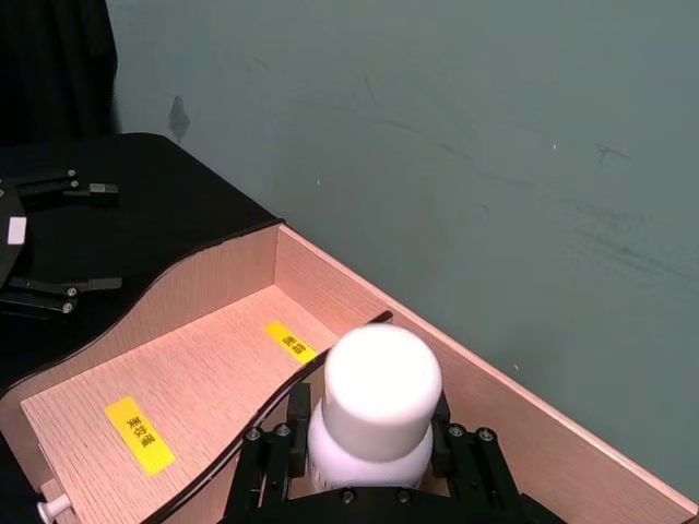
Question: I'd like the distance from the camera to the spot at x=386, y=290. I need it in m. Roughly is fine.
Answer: approx. 0.50 metres

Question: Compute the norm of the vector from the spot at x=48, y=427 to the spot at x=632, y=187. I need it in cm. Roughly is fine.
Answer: approx. 38 centimetres

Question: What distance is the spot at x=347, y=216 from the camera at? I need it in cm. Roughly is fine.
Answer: approx. 50 centimetres

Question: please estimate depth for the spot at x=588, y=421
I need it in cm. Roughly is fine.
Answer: approx. 37 centimetres

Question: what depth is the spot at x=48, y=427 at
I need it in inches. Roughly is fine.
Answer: approx. 9 inches

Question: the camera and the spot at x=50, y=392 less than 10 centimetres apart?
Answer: no

